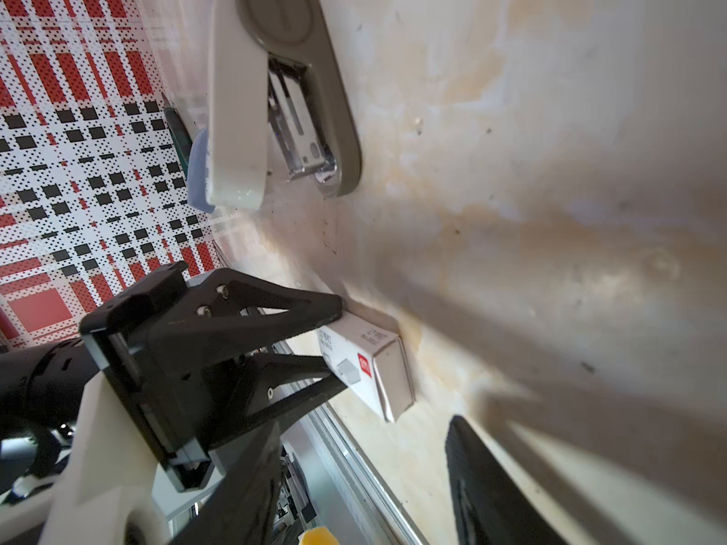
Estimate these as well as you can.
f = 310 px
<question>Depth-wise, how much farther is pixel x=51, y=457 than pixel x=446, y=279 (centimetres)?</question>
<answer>6.3 cm</answer>
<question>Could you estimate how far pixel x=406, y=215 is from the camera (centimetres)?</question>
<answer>9.5 cm</answer>
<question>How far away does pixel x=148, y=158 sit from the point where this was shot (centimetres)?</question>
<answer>62.1 cm</answer>
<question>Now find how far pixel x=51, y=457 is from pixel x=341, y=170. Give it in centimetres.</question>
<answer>19.7 cm</answer>
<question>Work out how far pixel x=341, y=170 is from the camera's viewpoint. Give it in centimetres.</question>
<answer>10.5 cm</answer>
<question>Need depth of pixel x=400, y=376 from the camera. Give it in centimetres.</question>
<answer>12.6 cm</answer>
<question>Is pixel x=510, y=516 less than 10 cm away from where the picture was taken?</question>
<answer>yes</answer>
